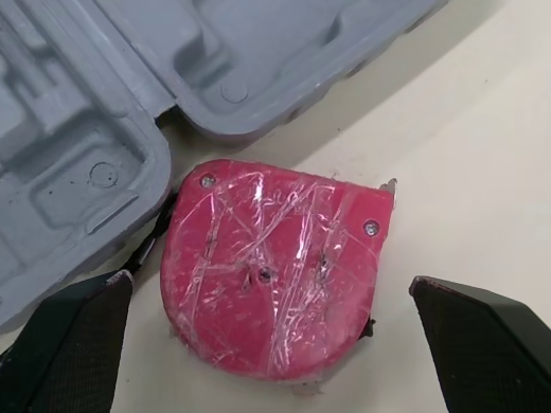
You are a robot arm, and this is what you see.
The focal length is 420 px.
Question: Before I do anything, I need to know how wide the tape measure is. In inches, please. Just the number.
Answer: 2.2

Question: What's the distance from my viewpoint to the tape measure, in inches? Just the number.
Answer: 4.2

